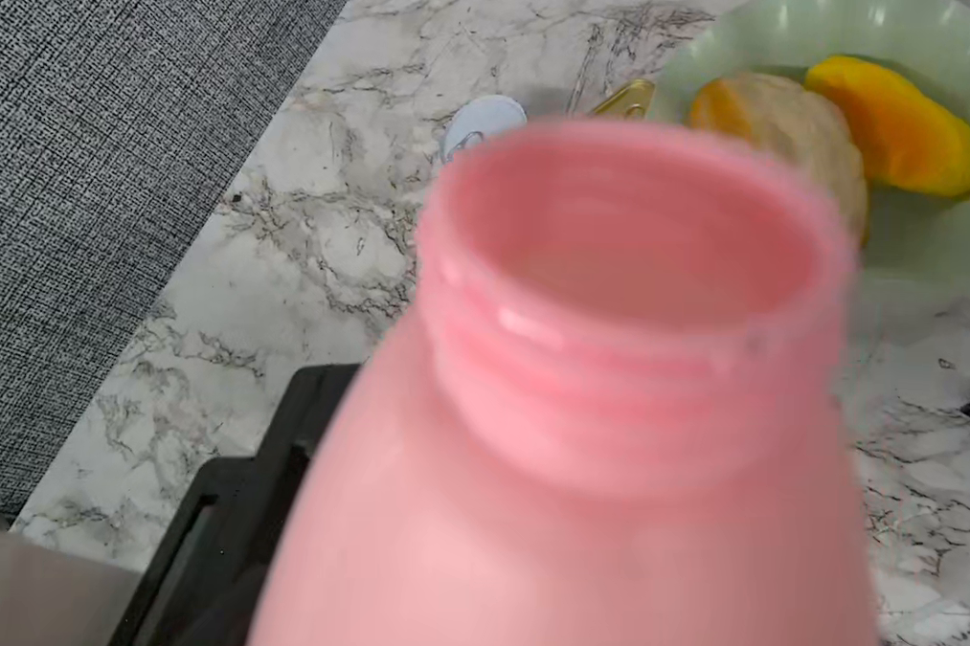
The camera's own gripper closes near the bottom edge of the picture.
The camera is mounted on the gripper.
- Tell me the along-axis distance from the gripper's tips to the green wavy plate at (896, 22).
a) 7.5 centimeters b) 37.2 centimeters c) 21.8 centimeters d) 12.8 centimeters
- b) 37.2 centimeters
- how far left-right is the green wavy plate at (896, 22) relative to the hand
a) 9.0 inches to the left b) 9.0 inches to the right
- b) 9.0 inches to the right
